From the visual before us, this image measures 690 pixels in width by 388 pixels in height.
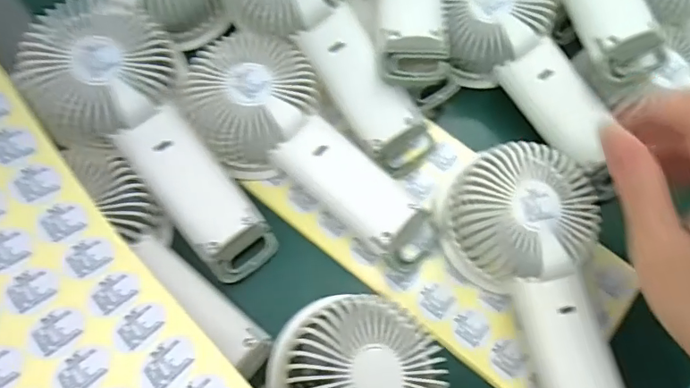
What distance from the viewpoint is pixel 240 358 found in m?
0.259

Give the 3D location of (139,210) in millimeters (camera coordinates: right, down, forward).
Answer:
(-114, 9, 281)

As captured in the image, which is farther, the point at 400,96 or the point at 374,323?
the point at 400,96

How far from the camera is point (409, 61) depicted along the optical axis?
301mm

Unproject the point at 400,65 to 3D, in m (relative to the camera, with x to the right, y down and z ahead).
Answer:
(0.033, -0.075, 0.301)

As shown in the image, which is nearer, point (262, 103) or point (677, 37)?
point (262, 103)

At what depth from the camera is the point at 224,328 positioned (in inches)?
10.48

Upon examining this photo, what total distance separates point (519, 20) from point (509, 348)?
0.653 feet

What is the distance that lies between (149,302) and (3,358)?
5.9 centimetres

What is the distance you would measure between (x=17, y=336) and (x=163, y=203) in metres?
0.102

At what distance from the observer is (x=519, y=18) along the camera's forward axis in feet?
1.048

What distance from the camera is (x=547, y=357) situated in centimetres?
28.3

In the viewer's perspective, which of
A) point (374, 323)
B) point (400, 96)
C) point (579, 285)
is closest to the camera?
point (374, 323)

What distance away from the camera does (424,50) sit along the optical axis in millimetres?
301

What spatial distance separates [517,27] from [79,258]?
279 millimetres

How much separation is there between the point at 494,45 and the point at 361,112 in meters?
0.094

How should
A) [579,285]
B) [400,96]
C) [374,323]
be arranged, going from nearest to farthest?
[374,323] → [579,285] → [400,96]

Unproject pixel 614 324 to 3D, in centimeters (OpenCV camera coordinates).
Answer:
(16.0, 7.7, 30.8)

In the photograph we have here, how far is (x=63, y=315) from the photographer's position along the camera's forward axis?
21.3 centimetres

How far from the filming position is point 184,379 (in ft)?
0.594

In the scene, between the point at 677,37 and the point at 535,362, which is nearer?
the point at 535,362

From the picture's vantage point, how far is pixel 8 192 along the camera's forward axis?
24.0cm

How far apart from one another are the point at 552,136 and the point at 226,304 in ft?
0.739
